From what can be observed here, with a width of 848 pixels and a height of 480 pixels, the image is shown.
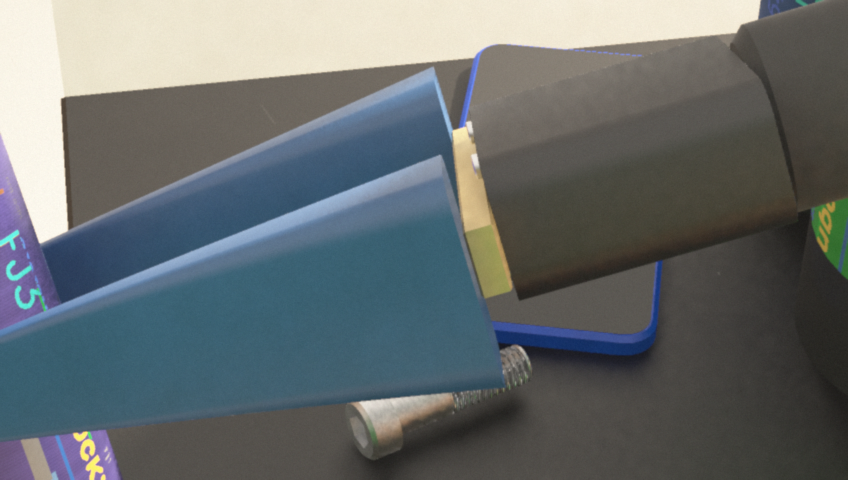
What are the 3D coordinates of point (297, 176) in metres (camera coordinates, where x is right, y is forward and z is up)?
(-0.028, 0.447, 0.014)

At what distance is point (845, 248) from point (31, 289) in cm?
25.0

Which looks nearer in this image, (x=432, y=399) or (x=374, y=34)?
(x=432, y=399)

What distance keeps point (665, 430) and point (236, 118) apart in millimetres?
200

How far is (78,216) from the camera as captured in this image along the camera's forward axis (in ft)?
2.12

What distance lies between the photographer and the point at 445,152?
17.57 inches

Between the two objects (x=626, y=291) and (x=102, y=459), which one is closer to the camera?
(x=102, y=459)

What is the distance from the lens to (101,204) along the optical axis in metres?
0.65

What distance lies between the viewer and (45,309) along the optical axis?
1.347 ft

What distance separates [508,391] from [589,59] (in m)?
0.16

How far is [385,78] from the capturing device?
2.309ft

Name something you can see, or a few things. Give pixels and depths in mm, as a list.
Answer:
- bolt (410, 414): 560 mm

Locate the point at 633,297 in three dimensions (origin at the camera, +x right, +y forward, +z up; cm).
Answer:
(6.4, 60.4, -1.7)

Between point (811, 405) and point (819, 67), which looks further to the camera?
point (811, 405)

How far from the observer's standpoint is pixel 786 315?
2.004 feet

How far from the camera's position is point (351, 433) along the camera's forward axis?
1.856 ft

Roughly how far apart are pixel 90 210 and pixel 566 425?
178 mm

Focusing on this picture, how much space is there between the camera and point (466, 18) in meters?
1.02
